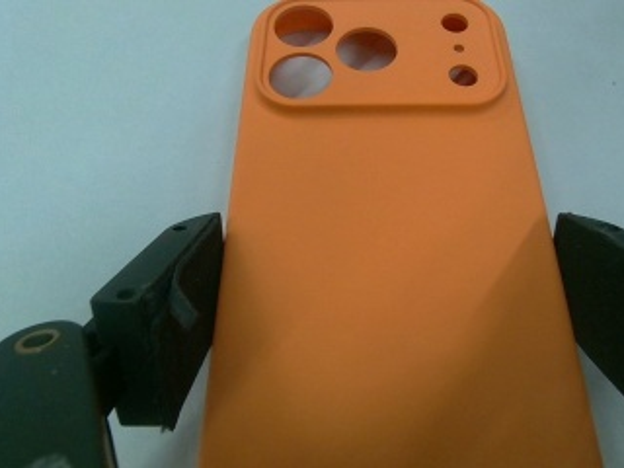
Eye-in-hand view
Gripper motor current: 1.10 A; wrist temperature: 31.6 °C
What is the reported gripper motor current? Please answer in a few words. 1.10 A
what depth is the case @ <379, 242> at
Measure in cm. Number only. 8.4
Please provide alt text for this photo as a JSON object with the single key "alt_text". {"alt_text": "An orange phone case with camera cutouts, positioned between the dark jaws of a gripper above a pale surface."}
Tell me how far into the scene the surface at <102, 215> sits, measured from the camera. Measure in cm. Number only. 11.7
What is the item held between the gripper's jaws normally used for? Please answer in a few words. Protecting a mobile phone
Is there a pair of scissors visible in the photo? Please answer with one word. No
